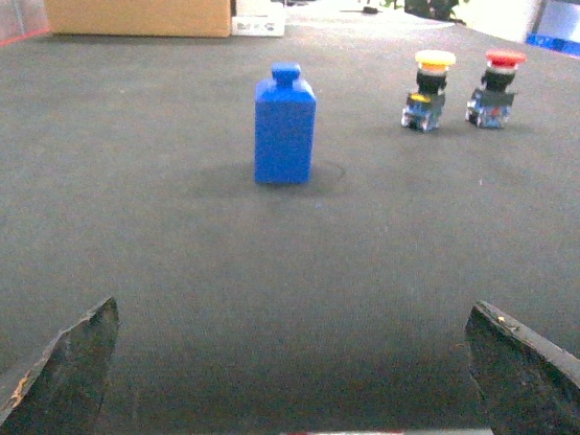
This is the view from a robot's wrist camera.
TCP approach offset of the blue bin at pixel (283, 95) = 252 millimeters.
